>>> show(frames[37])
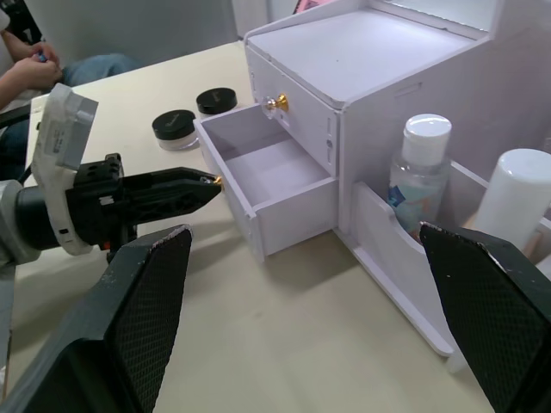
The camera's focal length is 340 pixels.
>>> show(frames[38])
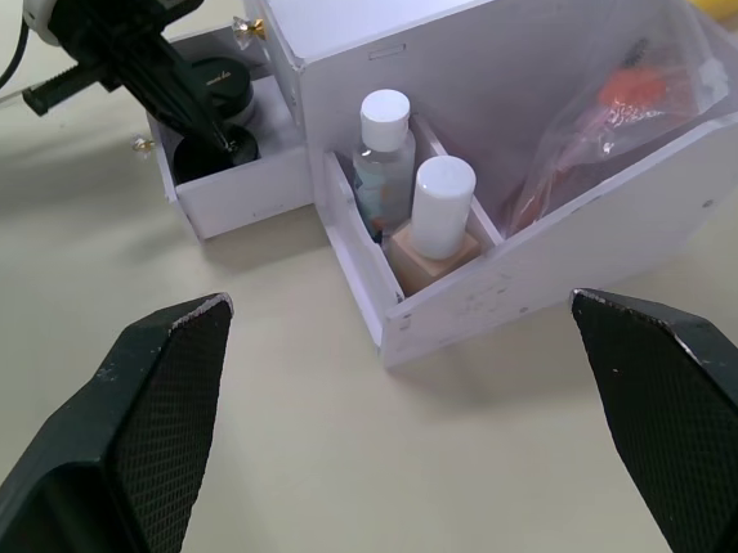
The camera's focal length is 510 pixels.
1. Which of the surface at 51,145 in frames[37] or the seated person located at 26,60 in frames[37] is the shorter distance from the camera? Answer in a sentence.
It's the surface at 51,145 in frames[37].
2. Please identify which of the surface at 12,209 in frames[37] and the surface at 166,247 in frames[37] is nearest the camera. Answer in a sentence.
It looks like the surface at 166,247 in frames[37] is nearer.
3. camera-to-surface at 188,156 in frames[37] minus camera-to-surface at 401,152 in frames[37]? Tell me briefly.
By about 20.4 centimetres.
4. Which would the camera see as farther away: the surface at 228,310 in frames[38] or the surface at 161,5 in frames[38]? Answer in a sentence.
The surface at 161,5 in frames[38] is the farther one.
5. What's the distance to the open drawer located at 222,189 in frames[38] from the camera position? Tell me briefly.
About 31.0 centimetres.
